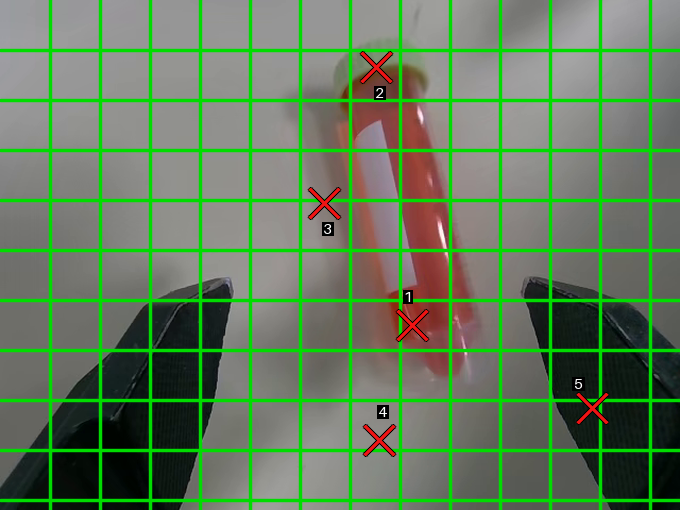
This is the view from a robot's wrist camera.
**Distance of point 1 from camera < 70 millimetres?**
no

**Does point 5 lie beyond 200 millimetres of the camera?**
no

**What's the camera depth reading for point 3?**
Looking through the camera, point 3 is about 154 millimetres away.

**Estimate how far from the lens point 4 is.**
Point 4 is at a depth of 131 millimetres.

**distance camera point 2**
Along the camera's viewing axis, point 2 is 143 millimetres out.

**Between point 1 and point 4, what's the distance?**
Point 1 and point 4 sit about 39 millimetres from each other.

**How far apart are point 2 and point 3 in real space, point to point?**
The distance of point 2 from point 3 is about 50 millimetres.

